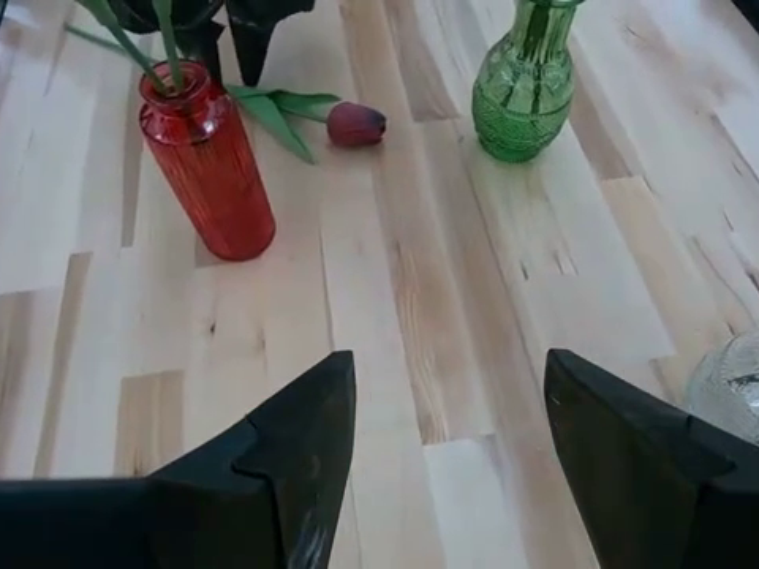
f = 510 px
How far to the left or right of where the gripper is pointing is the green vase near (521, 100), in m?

Right: 0.068 m

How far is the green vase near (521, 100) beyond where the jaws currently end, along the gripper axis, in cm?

About 28.0 cm

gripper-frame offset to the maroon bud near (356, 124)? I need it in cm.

Left: 4.9 cm, then up: 3.5 cm, then forward: 31.9 cm

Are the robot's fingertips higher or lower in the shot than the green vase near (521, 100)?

Lower

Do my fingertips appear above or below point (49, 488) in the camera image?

Above

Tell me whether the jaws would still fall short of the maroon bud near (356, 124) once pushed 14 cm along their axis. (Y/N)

Y

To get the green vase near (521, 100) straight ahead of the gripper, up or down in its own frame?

Up

